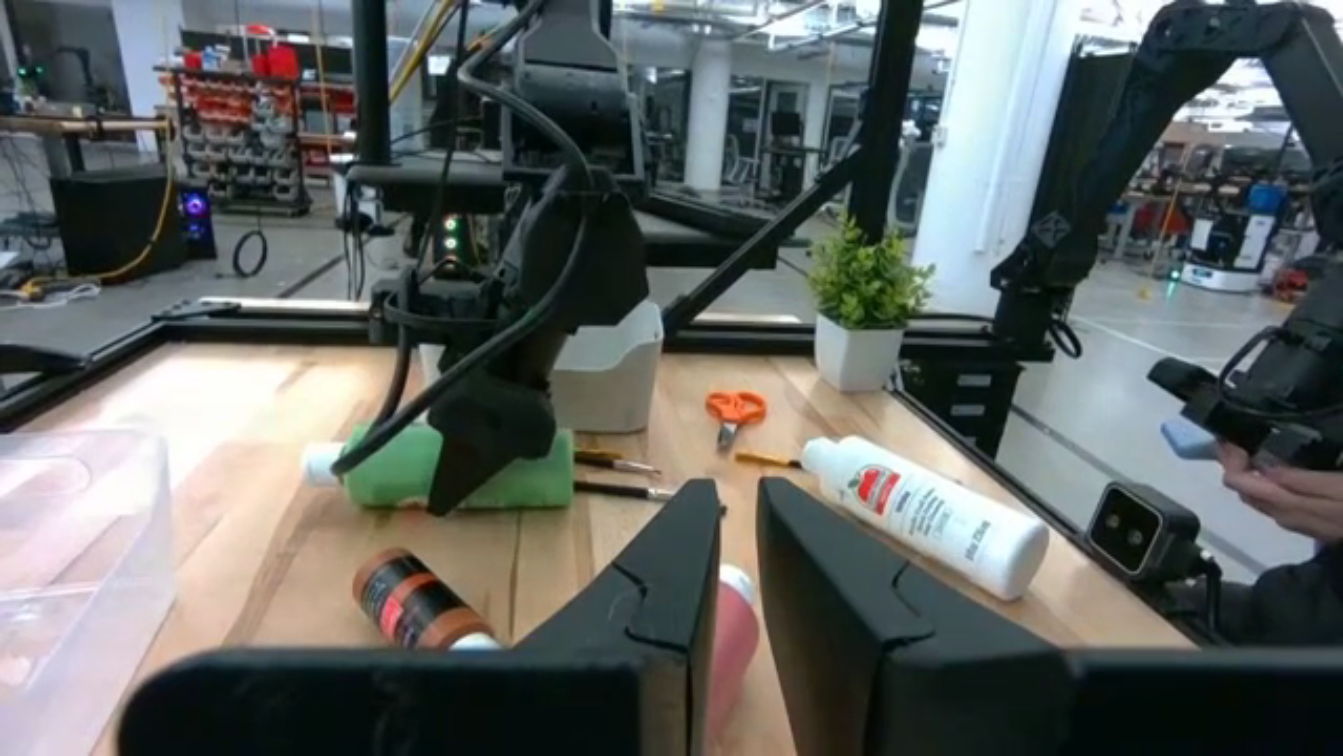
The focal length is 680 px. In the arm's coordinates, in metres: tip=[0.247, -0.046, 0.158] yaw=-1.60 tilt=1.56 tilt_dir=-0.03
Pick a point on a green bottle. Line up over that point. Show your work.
Green bottle: pixel (527, 486)
Where the gripper would land: below the image
Offset right in the image ≈ -0.091 m
Offset up in the image ≈ 0.264 m
Image right, in the arm's axes = (cos(yaw), sin(yaw)) = (cos(-1.60), sin(-1.60)) = (-0.029, -1.000)
Image up, in the arm's axes = (-sin(yaw), cos(yaw)) = (1.000, -0.029)
Move = offset right · image right + offset up · image up = -0.091 · (-0.029, -1.000) + 0.264 · (1.000, -0.029) = (0.267, 0.083) m
Goal = tip + move = (0.247, -0.046) + (0.267, 0.083) = (0.514, 0.037) m
Length of the move = √(0.267² + 0.083²) = 0.280 m
Lined up before the move (within 0.02 m)? 0.280 ≥ 0.02, so no
